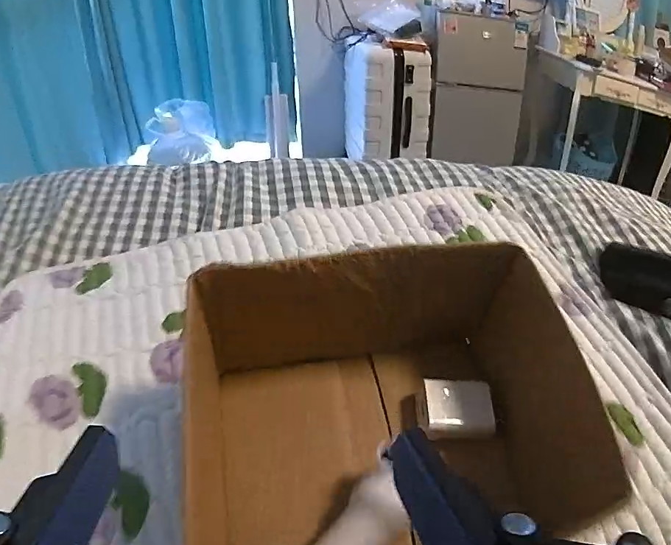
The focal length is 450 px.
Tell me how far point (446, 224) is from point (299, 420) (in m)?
0.255

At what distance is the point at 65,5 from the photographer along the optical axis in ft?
4.564

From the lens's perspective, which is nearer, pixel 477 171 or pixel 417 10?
pixel 477 171

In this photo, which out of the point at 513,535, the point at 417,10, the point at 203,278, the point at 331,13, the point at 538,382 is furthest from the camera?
the point at 331,13

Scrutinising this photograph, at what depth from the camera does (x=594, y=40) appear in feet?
5.363

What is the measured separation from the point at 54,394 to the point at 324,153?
1999mm

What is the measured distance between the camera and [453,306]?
1.035 ft

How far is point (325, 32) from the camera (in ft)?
5.939

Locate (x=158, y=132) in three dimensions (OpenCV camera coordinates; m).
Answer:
(-0.599, -0.506, 1.452)

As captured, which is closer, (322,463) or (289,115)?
(322,463)

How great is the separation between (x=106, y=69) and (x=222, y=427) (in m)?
2.036

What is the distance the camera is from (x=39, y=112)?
1273 mm

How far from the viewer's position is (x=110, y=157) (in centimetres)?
195.9

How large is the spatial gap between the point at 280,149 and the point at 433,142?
29.68 inches

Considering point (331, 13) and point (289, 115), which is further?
point (289, 115)

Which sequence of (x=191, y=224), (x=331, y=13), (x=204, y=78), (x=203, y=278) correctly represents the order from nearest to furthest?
(x=203, y=278), (x=191, y=224), (x=331, y=13), (x=204, y=78)

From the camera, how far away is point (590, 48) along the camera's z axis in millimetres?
1630

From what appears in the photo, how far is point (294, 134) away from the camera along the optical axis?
2121 millimetres

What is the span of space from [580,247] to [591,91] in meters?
1.554

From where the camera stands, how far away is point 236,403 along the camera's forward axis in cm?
30.1

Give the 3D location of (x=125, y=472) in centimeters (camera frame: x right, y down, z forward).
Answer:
(-13.2, 12.8, 24.8)

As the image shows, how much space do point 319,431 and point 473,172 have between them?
0.404 m

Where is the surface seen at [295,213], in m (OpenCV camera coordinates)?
(-0.038, -0.057, 0.440)
